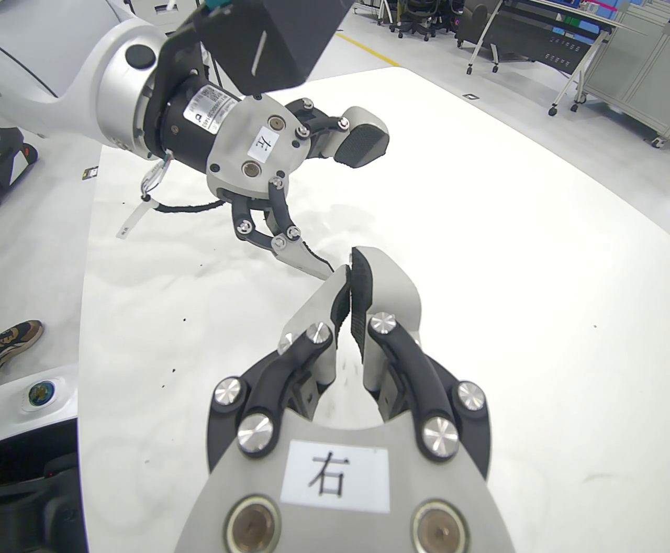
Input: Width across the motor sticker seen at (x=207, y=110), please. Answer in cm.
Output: ~2.1 centimeters.
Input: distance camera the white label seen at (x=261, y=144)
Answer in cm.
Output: ~16.2 centimeters.
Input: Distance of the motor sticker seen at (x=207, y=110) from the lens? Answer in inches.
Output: ~5.7 inches.
